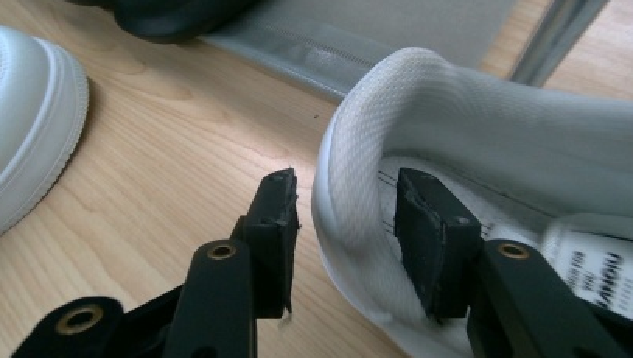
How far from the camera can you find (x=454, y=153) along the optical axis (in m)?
0.156

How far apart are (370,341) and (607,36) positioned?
203 millimetres

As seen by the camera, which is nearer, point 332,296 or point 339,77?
point 332,296

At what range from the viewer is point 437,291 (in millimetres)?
77

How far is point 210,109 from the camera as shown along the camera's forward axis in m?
0.220

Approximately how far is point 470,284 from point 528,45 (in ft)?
0.538

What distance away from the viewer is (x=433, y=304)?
0.258 feet

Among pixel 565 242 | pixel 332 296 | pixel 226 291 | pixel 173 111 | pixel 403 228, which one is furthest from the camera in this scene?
pixel 173 111

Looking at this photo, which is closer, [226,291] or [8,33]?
[226,291]

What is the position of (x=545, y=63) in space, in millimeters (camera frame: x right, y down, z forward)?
(120, -61, 175)

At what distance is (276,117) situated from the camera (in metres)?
0.207

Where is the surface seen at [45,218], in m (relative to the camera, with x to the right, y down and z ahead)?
(-0.174, 0.026, 0.217)

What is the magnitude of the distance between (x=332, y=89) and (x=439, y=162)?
0.075 m

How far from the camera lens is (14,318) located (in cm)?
19.7

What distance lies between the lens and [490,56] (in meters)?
0.188

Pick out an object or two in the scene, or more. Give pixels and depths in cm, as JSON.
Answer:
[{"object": "printed insole", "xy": [590, 265], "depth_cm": 11.5}]

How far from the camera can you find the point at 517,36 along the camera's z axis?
7.47 inches
